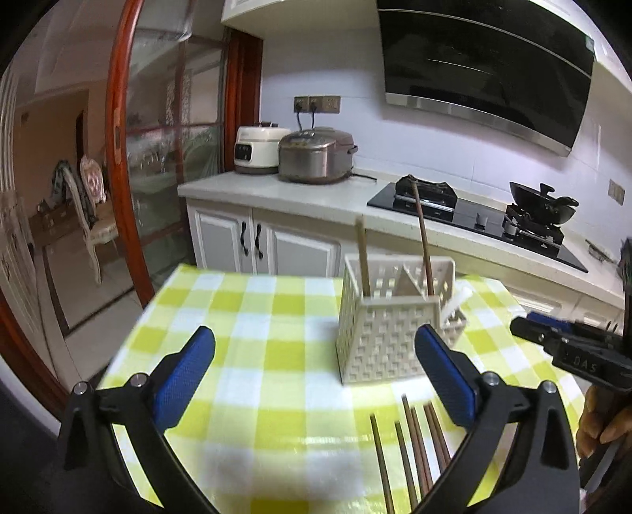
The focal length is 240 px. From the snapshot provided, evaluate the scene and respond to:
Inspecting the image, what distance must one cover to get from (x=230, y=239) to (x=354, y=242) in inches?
19.14

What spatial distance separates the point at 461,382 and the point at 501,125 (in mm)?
1123

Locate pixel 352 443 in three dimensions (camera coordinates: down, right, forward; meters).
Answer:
(0.203, 0.041, 0.212)

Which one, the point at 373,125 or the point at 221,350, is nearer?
the point at 221,350

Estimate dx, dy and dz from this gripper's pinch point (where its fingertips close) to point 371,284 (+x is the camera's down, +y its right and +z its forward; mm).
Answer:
(-5, 69, 163)

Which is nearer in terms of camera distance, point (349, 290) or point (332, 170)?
point (349, 290)

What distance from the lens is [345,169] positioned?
92.6cm

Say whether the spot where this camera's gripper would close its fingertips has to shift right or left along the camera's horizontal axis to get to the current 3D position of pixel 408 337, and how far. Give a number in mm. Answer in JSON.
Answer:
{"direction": "right", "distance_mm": 101}

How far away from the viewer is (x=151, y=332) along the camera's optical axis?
32.7 centimetres

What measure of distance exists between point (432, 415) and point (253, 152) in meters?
1.066

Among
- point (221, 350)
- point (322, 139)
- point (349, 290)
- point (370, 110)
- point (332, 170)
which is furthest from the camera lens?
point (370, 110)

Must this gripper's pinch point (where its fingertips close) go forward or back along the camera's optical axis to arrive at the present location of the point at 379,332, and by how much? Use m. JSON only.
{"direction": "forward", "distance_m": 0.101}

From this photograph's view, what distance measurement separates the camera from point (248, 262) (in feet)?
2.958

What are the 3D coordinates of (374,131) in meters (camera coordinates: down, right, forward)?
(-0.610, 0.279, 1.018)

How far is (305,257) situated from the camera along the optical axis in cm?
77.5

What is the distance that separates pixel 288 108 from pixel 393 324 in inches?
50.68

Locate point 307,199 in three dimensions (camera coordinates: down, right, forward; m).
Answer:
(-0.180, -0.024, 0.703)

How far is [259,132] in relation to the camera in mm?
937

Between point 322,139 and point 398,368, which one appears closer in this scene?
point 398,368

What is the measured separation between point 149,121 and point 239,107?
1.872 ft

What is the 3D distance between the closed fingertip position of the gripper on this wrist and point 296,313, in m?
0.281

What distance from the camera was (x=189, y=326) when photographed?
1.157 feet

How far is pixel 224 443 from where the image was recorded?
19.9 centimetres

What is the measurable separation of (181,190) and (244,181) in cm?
28.0

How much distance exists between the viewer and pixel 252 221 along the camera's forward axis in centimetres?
80.6

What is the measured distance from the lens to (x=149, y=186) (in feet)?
2.897

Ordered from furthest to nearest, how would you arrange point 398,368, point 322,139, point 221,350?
point 322,139 → point 221,350 → point 398,368
